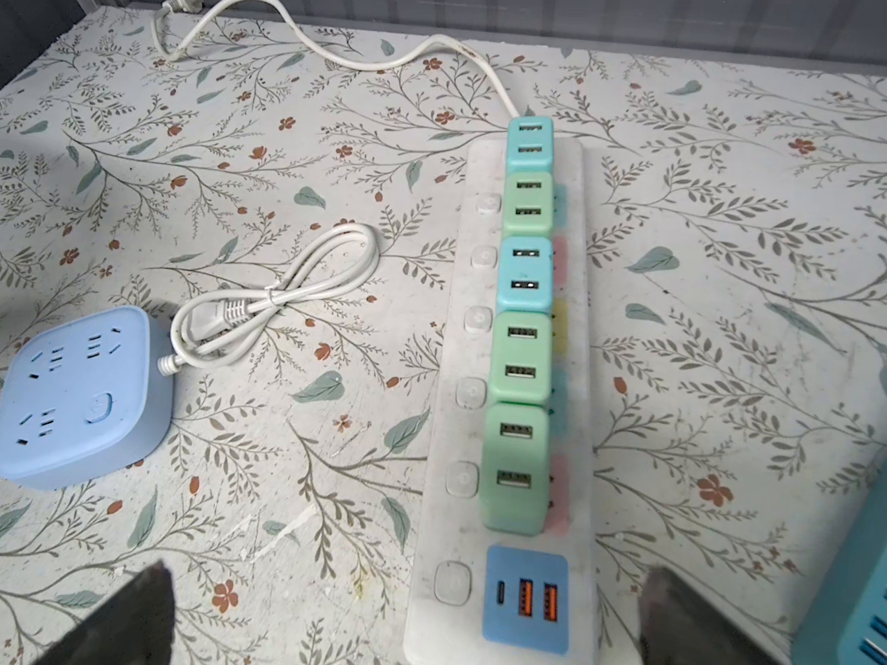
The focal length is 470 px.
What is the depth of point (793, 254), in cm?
28.9
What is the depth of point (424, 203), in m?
0.360
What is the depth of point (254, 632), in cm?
23.4
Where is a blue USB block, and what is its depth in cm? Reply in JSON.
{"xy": [532, 129], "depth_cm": 27.0}
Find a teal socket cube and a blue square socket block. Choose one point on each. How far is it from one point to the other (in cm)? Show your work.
Teal socket cube: pixel (523, 329), depth ≈ 20.9 cm
Blue square socket block: pixel (527, 574), depth ≈ 20.1 cm
Difference across the image ≈ 9.8 cm
Depth difference = 20.9 - 20.1 = 0.8 cm
Total distance = √(difference across the image² + depth difference²) = √(9.8² + 0.8²) = 9.8 cm
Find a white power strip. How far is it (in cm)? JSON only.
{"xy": [448, 647], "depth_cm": 19.3}
